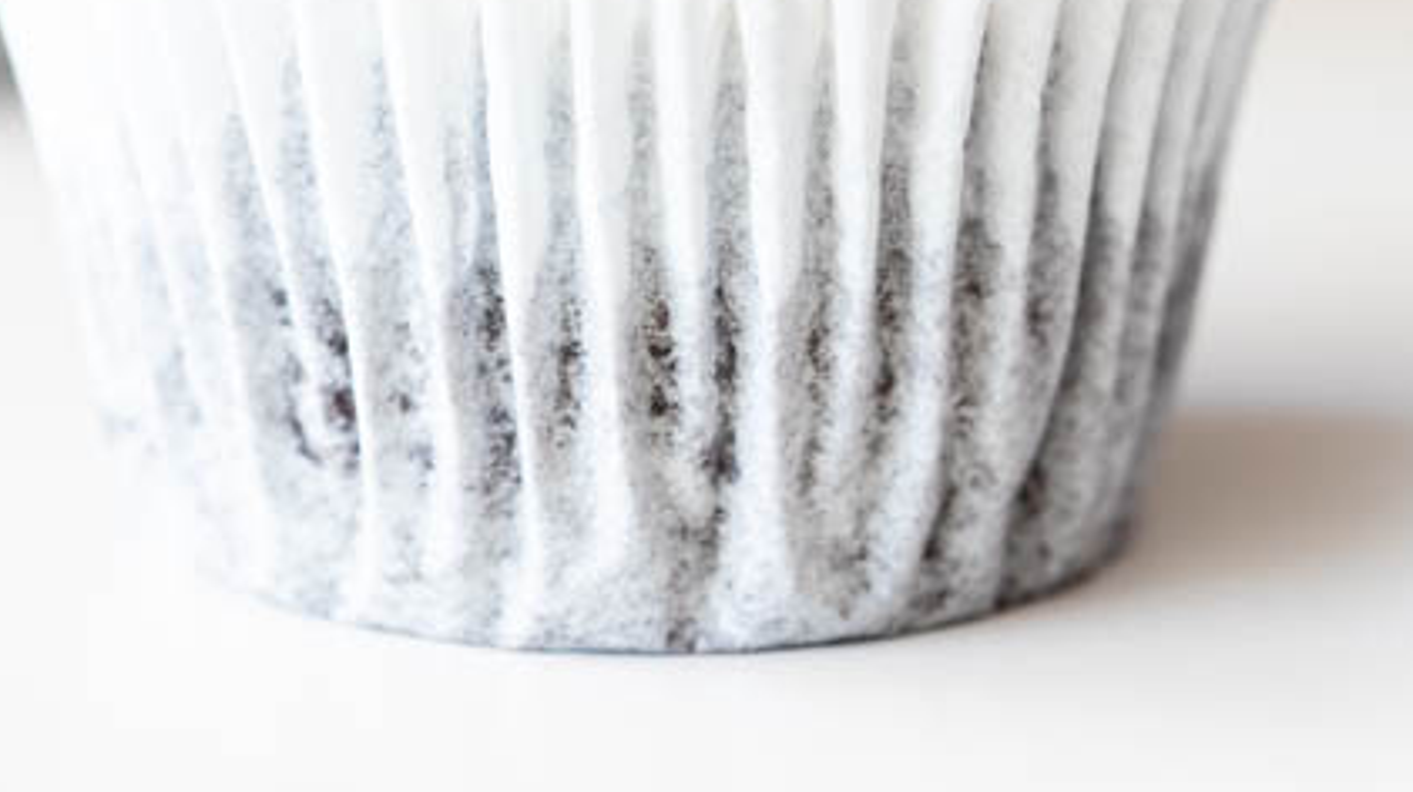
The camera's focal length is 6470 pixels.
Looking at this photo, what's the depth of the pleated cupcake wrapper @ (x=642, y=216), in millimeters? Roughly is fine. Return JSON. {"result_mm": 311}
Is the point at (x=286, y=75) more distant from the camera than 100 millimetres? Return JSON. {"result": true}
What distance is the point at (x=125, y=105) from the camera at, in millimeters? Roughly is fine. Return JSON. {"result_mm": 320}
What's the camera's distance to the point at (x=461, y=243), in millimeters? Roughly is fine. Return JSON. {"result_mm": 312}
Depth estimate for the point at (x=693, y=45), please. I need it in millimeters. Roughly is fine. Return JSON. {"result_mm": 307}
